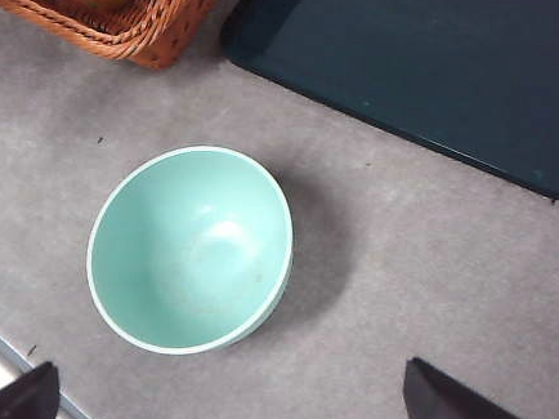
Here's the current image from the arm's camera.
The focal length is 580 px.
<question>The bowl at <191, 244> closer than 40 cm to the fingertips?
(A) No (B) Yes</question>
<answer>B</answer>
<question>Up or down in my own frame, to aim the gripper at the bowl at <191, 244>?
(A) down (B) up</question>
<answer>A</answer>
